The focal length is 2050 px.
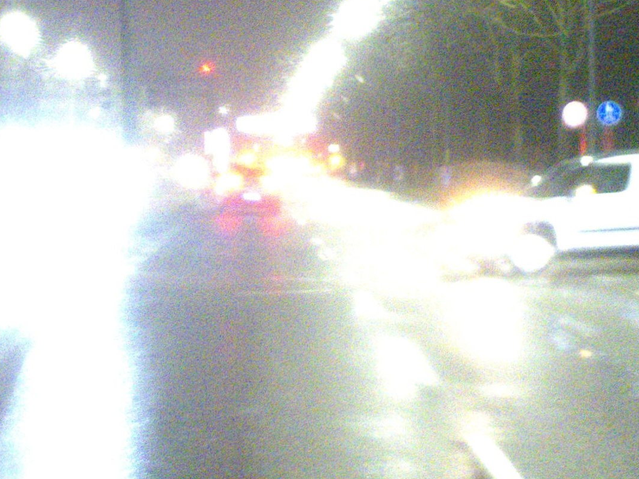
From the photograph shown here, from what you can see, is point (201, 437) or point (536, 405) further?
point (536, 405)

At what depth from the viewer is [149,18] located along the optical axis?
149ft

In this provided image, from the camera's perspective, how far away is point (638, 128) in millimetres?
52729

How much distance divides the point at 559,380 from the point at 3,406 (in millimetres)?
4178

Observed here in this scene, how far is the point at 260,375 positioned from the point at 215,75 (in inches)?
1099

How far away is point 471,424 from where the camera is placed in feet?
39.9

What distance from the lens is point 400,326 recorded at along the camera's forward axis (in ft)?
63.3

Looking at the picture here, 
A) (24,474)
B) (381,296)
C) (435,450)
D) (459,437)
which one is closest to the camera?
(24,474)

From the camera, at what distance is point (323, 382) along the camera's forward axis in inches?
576

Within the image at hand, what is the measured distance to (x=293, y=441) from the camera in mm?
11687

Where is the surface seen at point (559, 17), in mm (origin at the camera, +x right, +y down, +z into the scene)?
(6185, -5688, 52761)

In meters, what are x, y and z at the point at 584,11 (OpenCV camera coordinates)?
(6.83, -5.85, 52.72)

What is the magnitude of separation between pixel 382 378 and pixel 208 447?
3701mm

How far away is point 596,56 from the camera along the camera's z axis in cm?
5274

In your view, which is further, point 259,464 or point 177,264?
point 177,264

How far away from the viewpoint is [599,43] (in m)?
57.4

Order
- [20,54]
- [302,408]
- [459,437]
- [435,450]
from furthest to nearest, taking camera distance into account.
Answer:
[20,54] > [302,408] > [459,437] > [435,450]

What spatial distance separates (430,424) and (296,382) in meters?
2.40

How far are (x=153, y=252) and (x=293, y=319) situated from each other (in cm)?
2243

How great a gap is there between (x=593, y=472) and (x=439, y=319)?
29.4 feet

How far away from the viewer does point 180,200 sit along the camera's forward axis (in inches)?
1664

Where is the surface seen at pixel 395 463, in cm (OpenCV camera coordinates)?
(40, 116, 1074)
